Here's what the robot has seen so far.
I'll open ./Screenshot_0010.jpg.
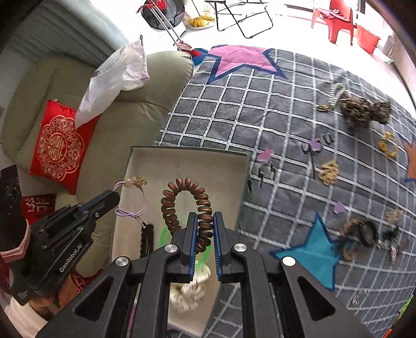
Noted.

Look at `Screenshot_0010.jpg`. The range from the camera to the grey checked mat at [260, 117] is 23.5 centimetres.
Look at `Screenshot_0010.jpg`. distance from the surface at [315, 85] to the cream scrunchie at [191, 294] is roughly 39.3 centimetres
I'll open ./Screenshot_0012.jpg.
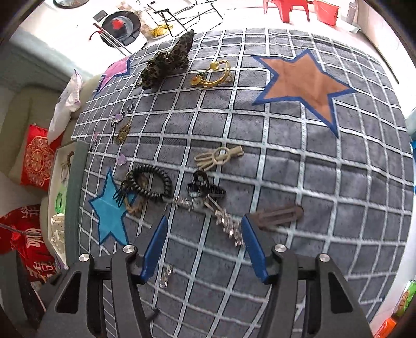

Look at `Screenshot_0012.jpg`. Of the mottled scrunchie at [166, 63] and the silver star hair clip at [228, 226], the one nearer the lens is the silver star hair clip.
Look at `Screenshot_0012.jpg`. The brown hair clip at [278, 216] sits 13.4 centimetres from the camera.
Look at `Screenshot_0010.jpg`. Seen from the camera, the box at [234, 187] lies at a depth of 22.1 centimetres.
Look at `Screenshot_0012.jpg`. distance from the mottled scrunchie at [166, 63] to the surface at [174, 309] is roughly 34.7 centimetres
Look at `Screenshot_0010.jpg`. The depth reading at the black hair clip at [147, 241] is 24.7 centimetres.
